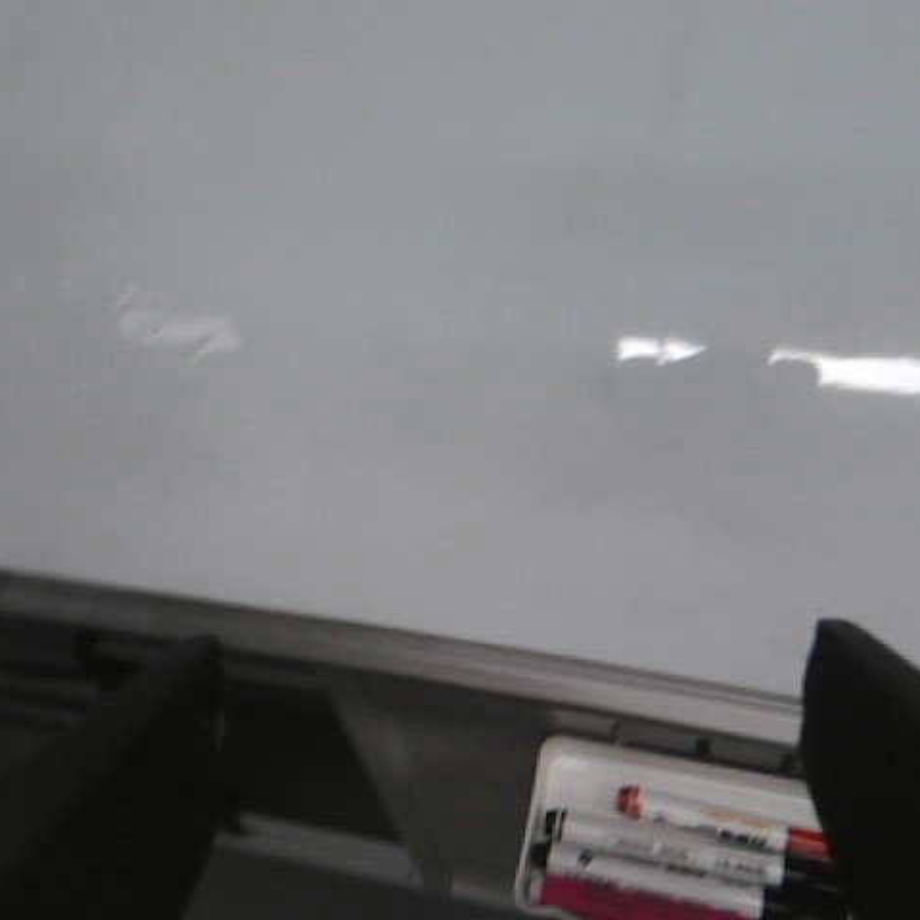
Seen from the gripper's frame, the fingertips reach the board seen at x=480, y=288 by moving 1.3 cm to the left, 0.5 cm up and 23.0 cm forward.
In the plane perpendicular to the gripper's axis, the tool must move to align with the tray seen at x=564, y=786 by 2.4 cm to the right and 25.4 cm down.
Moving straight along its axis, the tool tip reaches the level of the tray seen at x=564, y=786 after 27.8 cm.
